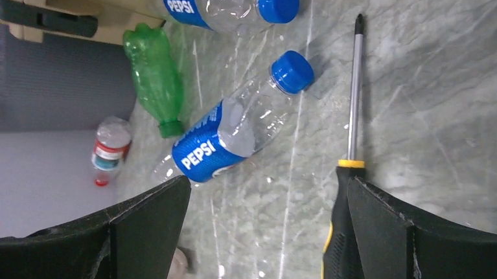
Query: What's the physical length of the translucent green plastic bottle at (x=157, y=79)? Answer in mm.
Result: 159 mm
Query: How much jaw opening does the translucent green plastic bottle at (x=157, y=79) require? Answer in mm.
Result: 59 mm
Query: Looking at the picture, what's the actual width of the blue cap at (x=292, y=74)? Answer in mm.
Result: 28 mm
Query: whats closer to the camera the red-white labelled bottle at (x=113, y=134) or the blue cap at (x=292, y=74)
Result: the blue cap
Query: What's the depth to the translucent green plastic bottle at (x=157, y=79)? Answer in mm.
Result: 380 mm
